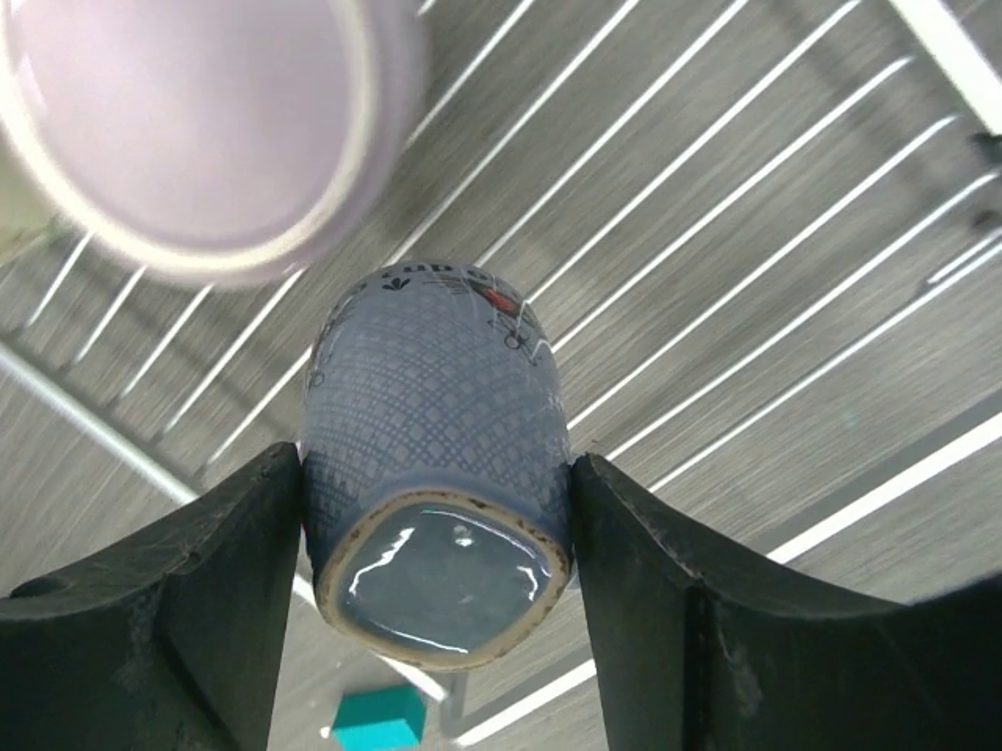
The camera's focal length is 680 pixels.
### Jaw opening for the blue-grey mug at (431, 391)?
It's about 5.4 cm across.

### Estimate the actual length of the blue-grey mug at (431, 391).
Roughly 9.1 cm at its longest.

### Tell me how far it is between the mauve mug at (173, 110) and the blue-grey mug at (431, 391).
That's roughly 9.1 cm.

